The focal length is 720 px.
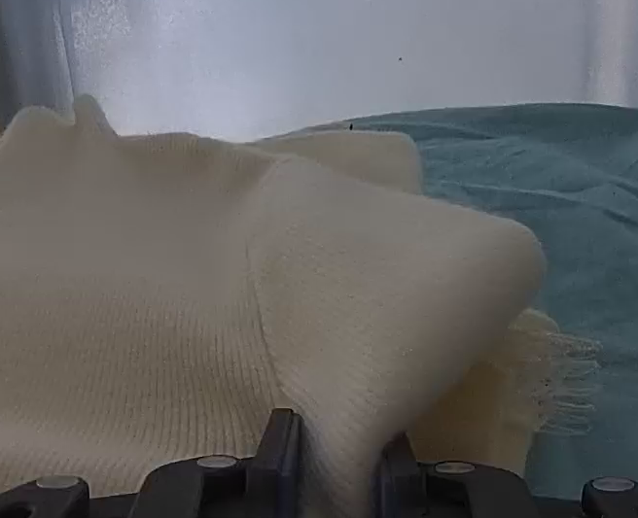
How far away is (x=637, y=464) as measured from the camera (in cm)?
19.0

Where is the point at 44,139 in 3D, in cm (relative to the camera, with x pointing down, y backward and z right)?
(-4.8, -27.7, -11.1)

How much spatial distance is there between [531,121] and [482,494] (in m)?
0.312

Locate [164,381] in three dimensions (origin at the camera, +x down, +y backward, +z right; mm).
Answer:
(29, -170, -37)

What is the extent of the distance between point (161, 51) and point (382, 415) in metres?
0.348

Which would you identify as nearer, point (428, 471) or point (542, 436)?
point (428, 471)

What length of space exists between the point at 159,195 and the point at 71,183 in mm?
37

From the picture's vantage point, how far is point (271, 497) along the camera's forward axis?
93 mm

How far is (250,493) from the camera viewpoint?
0.309ft

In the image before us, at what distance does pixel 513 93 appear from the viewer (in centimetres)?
41.5

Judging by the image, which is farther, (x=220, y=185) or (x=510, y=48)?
(x=510, y=48)

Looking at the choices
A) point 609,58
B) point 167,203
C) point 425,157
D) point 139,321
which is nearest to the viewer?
point 139,321

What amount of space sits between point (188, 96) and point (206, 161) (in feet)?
0.634

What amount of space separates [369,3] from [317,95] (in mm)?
67

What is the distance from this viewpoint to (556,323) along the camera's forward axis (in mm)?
235

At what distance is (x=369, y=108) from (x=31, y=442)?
323mm

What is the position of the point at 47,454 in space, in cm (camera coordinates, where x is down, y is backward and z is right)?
(4.4, -15.3, -6.2)

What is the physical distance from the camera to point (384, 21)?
39.5cm

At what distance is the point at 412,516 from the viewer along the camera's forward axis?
0.091 m

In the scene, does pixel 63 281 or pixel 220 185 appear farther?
pixel 220 185

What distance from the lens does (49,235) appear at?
0.724ft

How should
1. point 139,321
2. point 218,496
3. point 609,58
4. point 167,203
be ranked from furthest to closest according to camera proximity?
1. point 609,58
2. point 167,203
3. point 139,321
4. point 218,496

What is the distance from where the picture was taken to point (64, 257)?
210 millimetres
